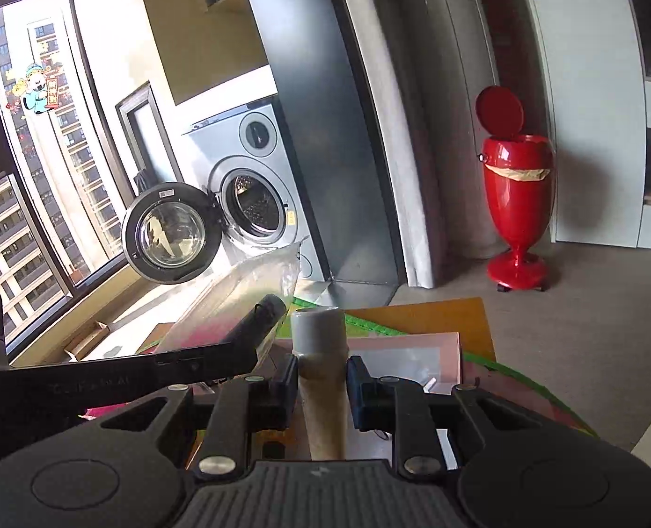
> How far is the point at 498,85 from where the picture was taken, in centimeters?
100.8 cm
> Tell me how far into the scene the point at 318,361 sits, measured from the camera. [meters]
0.125 m
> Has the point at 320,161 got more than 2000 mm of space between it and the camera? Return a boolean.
false
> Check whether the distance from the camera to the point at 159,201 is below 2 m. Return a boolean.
true
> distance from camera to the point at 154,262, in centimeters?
155.8 cm
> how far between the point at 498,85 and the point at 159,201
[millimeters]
1497 mm
